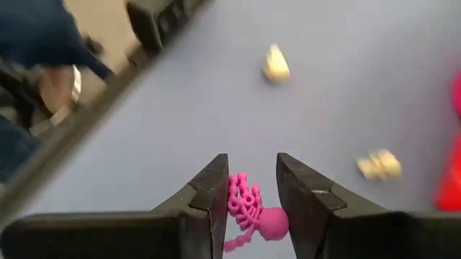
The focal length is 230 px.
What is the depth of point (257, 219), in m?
0.090
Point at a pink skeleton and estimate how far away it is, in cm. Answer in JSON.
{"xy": [260, 219], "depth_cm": 9.0}
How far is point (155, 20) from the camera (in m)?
0.175
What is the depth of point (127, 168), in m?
0.187
